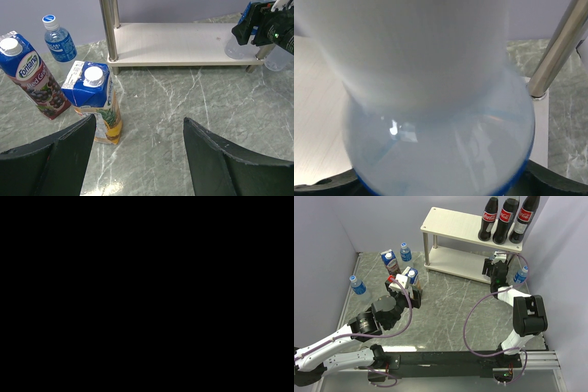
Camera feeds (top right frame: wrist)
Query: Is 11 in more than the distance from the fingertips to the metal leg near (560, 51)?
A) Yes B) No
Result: A)
